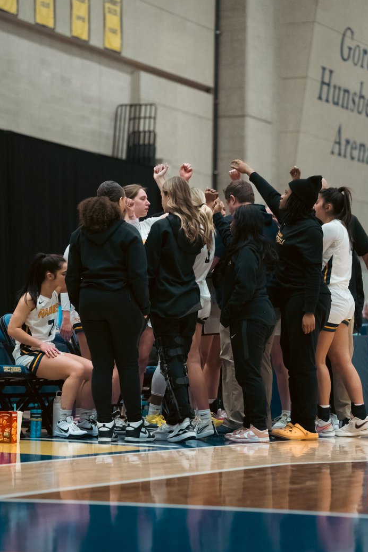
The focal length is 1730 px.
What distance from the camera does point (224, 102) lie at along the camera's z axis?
33450mm

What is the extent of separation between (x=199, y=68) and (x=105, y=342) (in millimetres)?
22240

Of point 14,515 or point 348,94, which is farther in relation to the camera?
point 348,94

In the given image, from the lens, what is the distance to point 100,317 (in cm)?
1061

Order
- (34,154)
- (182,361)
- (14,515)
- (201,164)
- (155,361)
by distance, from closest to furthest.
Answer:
(14,515), (182,361), (155,361), (34,154), (201,164)

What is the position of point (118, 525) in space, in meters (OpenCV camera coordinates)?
(-0.21, 0.81, 5.66)

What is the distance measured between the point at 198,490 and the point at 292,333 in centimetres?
436

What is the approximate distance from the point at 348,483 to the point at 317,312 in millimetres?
4014

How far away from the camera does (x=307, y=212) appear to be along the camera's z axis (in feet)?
38.2

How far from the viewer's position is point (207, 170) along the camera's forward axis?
33208 mm

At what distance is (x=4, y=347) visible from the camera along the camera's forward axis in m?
13.4

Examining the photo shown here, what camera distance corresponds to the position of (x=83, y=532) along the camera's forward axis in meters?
5.45

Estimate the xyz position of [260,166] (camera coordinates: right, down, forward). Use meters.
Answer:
(1.49, -2.14, 33.89)

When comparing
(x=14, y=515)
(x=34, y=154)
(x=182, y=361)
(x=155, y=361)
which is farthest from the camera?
(x=34, y=154)

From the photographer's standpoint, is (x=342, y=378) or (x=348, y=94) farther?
(x=348, y=94)

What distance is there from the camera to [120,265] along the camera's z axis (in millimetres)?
10721

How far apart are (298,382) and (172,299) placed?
1.00 m

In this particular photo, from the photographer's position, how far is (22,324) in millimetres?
12119

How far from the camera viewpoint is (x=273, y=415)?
15540mm

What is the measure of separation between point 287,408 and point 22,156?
1297 centimetres

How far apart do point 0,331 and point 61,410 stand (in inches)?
69.4

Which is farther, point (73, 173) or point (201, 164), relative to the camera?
point (201, 164)

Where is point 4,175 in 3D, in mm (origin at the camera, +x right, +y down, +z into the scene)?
(-2583, -1446, 24964)
